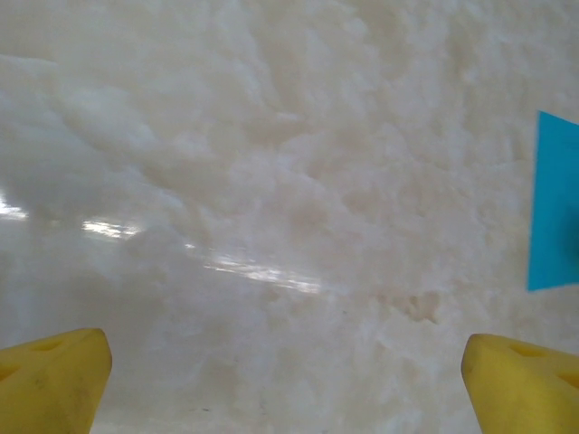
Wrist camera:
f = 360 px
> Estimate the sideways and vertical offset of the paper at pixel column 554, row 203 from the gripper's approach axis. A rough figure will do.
right: 308 mm, then down: 89 mm
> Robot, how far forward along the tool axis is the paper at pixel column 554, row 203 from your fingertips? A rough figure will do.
305 mm
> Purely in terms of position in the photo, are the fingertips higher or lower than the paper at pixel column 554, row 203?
lower
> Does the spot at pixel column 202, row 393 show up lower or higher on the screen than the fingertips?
lower
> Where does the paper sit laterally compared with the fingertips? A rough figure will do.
right: 308 mm
